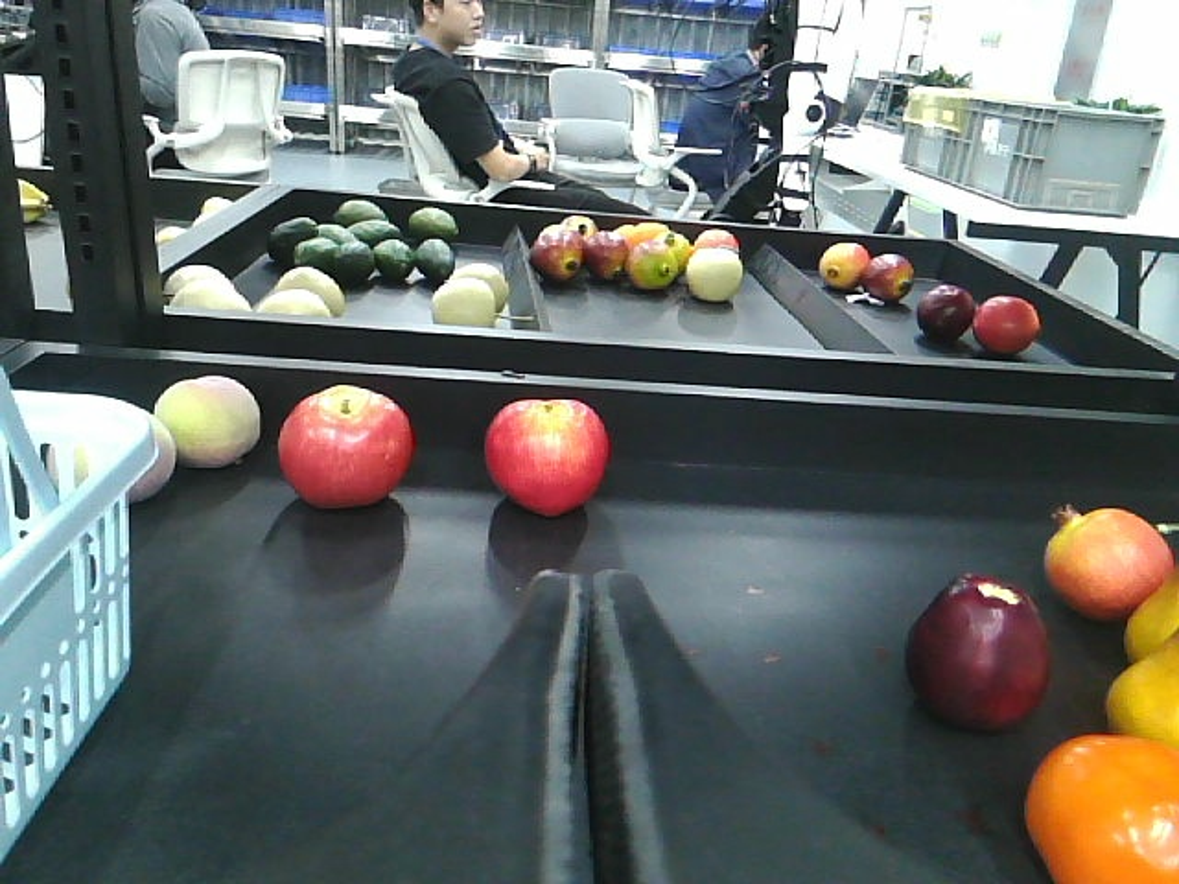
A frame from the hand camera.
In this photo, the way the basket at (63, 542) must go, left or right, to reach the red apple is right.
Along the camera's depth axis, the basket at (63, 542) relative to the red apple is closer.
